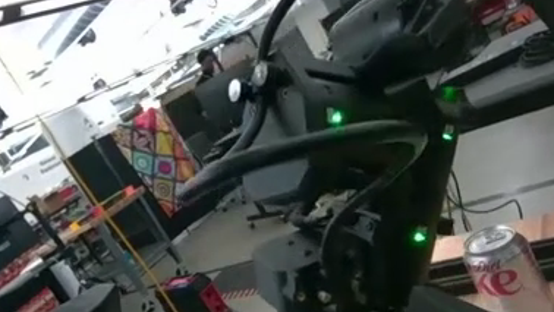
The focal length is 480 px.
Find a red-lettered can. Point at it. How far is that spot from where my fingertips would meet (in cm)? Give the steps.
Where the fingertips would meet: pixel (266, 305), depth ≈ 11.0 cm
Red-lettered can: pixel (506, 276), depth ≈ 49.2 cm
Ahead = object depth − fingertip depth = 49.2 − 11.0 = 38.2 cm
Right of the fingertips ≈ 28.6 cm
Down from the fingertips ≈ 3.7 cm
Total distance = √(ahead² + right² + down²) = √(38.2² + 28.6² + 3.7²) = 47.9 cm
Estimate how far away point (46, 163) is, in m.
4.746
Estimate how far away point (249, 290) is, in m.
3.389
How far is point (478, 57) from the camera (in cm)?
113.6
